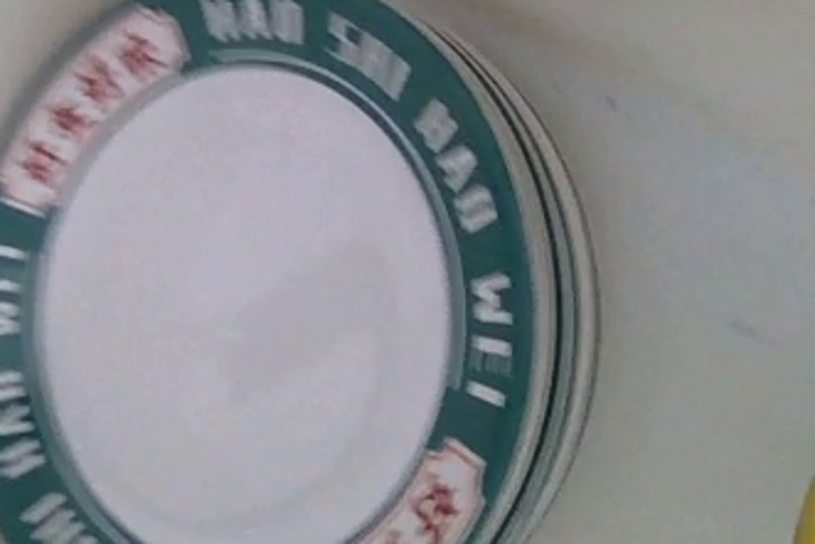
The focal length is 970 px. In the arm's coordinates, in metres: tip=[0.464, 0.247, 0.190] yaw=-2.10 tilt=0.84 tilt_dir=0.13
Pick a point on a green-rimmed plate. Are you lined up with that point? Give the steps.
Green-rimmed plate: at (259, 358)
Going straight down, the gripper lands at: (711, 402)
Offset right in the image ≈ -0.106 m
Offset up in the image ≈ 0.010 m
Image right, in the arm's axes = (cos(yaw), sin(yaw)) = (cos(-2.10), sin(-2.10)) = (-0.505, -0.863)
Image up, in the arm's axes = (-sin(yaw), cos(yaw)) = (0.863, -0.505)
Move = offset right * image right + offset up * image up = -0.106 * (-0.505, -0.863) + 0.010 * (0.863, -0.505) = (0.062, 0.086) m
New position = tip + move = (0.464, 0.247) + (0.062, 0.086) = (0.526, 0.333) m
Length of the move = sqrt(0.062^2 + 0.086^2) = 0.106 m
Lined up (within 0.02 m)? 0.106 >= 0.02, so no
